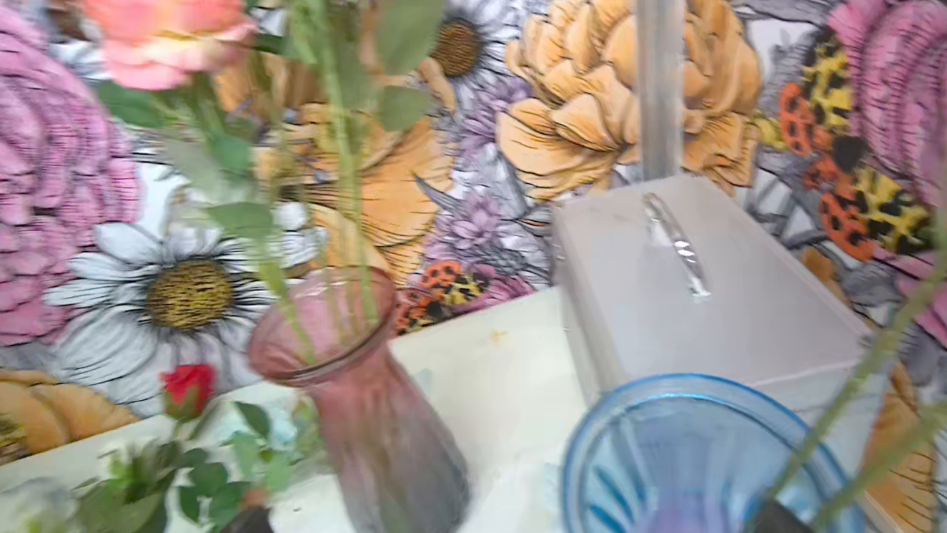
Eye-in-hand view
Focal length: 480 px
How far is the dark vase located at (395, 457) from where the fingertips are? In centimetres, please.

27.8

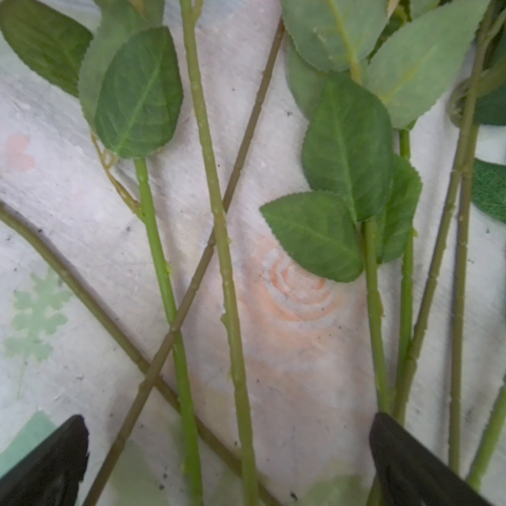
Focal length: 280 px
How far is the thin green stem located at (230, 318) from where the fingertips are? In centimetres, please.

3.8

